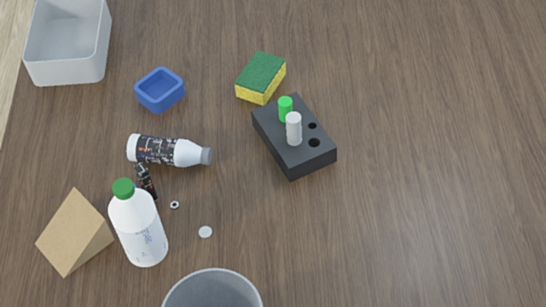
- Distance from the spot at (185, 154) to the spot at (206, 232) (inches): 5.6
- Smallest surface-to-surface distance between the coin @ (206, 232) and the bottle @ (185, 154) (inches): 4.5
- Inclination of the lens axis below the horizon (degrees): 53
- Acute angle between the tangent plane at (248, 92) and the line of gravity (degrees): 2
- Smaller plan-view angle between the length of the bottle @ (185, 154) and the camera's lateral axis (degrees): 11
